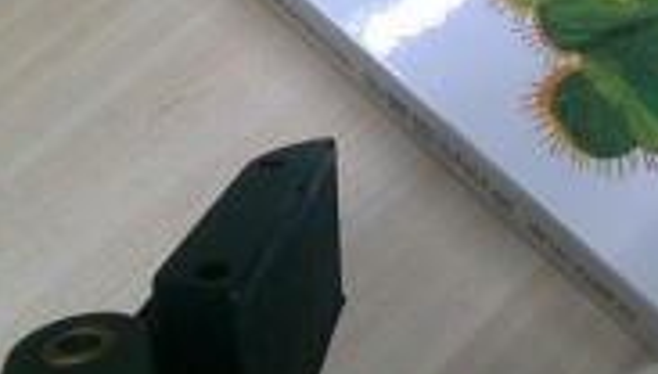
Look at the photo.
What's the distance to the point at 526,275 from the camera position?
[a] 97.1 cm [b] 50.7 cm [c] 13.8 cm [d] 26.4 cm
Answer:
c
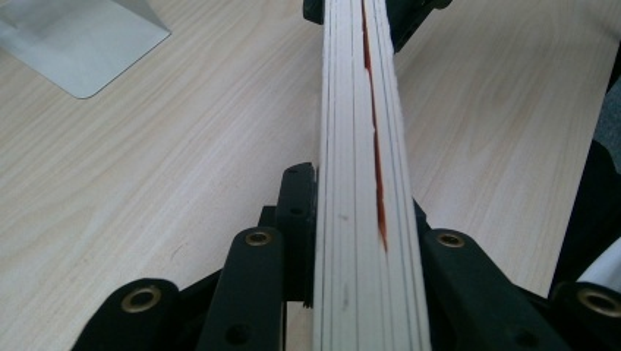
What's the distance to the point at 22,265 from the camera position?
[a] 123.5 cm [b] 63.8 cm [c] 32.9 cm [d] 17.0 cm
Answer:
d
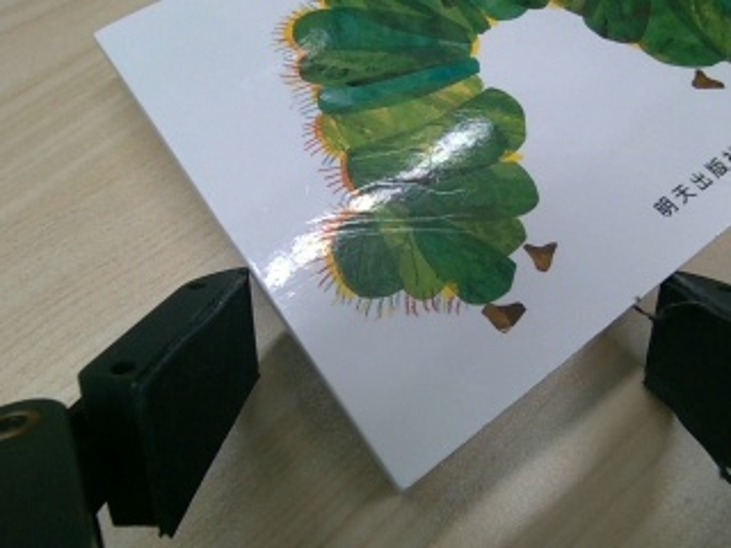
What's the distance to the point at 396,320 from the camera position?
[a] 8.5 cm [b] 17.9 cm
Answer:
a
